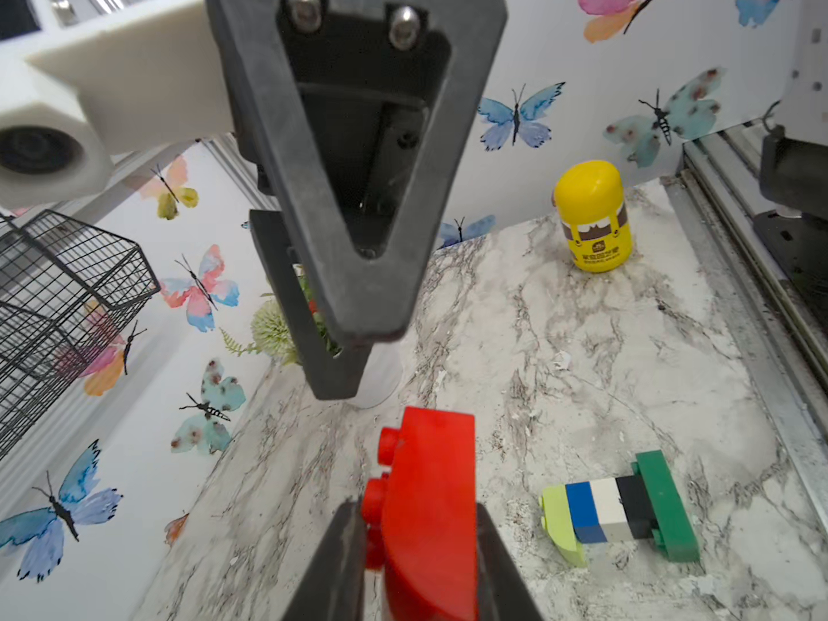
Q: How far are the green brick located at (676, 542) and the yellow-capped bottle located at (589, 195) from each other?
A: About 326 mm.
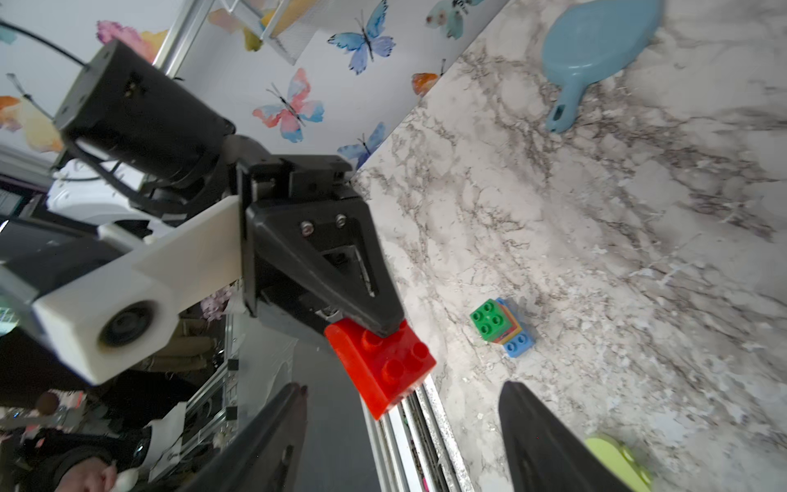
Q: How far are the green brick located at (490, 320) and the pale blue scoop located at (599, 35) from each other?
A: About 405 mm.
